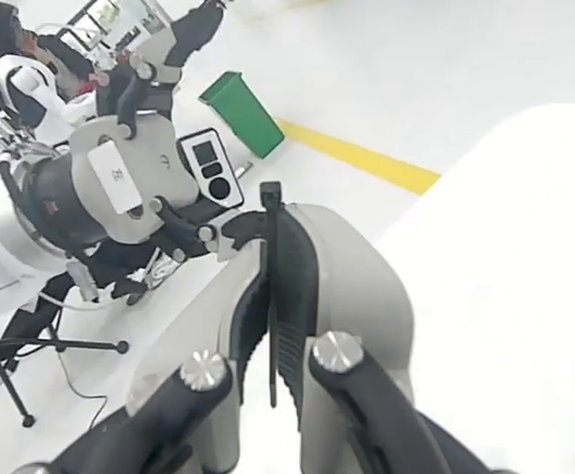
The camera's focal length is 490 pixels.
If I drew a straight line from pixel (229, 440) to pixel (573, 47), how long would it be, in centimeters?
203.5 cm
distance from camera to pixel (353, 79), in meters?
2.791 m
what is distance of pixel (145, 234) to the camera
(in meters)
0.265 m
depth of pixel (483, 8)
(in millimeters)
2366 mm
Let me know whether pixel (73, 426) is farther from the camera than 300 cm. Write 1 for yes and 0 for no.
0
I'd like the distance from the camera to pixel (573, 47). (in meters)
1.717 m
